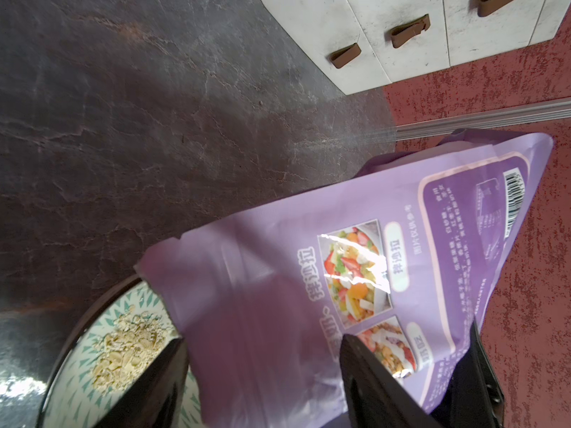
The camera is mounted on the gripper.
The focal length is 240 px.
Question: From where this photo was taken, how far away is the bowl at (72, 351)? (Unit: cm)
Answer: Somewhere near 9.1 cm.

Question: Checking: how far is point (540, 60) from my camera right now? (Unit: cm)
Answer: It's about 55.2 cm away.

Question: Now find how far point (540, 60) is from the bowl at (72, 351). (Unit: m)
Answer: It's about 0.847 m.

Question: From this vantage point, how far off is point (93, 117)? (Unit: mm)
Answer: Point (93, 117) sits about 138 mm away.

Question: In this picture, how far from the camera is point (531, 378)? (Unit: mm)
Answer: It's 559 mm away.

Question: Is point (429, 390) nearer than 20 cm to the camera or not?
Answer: yes

